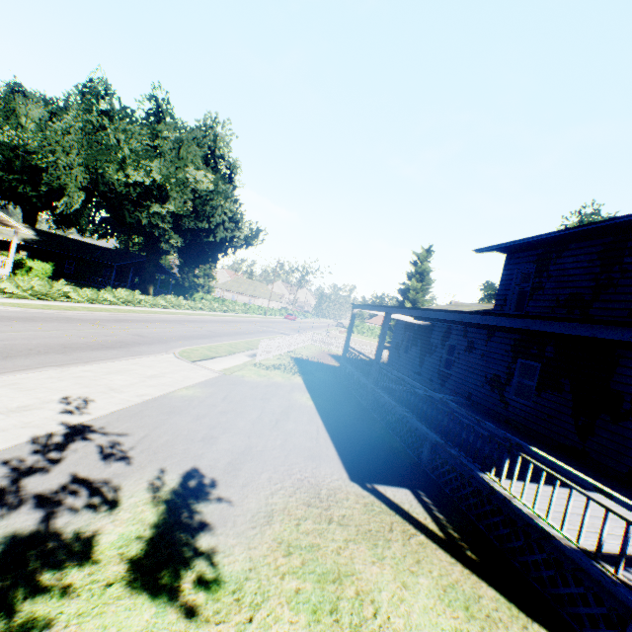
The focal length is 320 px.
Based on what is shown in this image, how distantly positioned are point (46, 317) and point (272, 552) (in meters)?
18.4

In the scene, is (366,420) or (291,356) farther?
(291,356)

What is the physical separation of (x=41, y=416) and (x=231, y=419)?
4.21m

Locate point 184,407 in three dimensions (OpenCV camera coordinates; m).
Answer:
(-3.79, 2.63, 9.09)

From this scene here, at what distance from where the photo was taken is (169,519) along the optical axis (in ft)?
15.6

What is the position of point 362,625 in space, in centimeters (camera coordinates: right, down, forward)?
(57, 373, 381)

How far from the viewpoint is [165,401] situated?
9.21 meters

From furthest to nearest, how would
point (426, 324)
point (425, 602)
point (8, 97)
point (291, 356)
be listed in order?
point (8, 97) → point (291, 356) → point (426, 324) → point (425, 602)

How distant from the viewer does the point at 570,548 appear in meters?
4.60

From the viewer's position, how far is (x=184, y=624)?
337 centimetres

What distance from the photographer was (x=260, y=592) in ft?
12.9

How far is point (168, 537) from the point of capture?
4438mm

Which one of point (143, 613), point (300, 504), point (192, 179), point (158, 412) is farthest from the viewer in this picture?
point (192, 179)

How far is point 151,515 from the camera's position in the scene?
4.76 metres

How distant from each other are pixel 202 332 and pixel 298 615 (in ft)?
72.3

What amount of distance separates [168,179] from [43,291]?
1385 centimetres

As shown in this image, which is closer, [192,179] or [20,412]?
[20,412]

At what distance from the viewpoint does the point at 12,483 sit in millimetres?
4773

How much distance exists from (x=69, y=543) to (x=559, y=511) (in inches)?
312

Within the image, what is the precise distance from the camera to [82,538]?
4.11 meters

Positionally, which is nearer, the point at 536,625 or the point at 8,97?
the point at 536,625

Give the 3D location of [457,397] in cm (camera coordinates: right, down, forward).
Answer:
(673, 387, 1500)

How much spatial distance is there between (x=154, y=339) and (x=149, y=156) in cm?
1909
